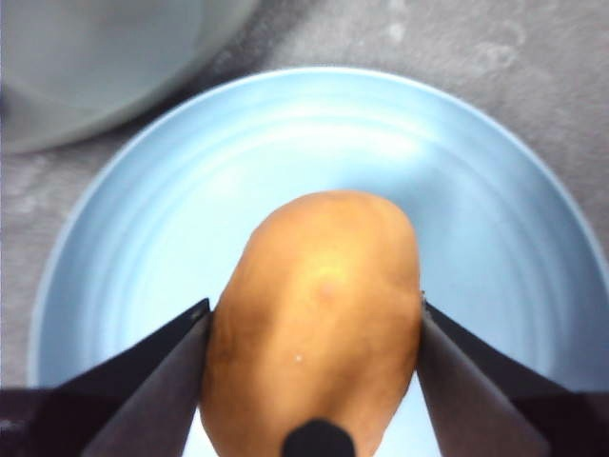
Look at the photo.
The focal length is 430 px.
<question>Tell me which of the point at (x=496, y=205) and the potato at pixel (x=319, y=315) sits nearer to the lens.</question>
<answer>It looks like the potato at pixel (x=319, y=315) is nearer.</answer>
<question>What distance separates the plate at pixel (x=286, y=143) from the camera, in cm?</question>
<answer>The depth is 18.1cm.</answer>
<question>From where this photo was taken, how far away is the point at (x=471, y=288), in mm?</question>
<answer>168mm from the camera.</answer>
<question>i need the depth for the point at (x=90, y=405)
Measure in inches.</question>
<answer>It's 2.6in away.</answer>
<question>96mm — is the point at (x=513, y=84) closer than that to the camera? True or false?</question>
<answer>False</answer>
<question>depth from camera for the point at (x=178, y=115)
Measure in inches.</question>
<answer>The camera is 6.6in from the point at (x=178, y=115).</answer>
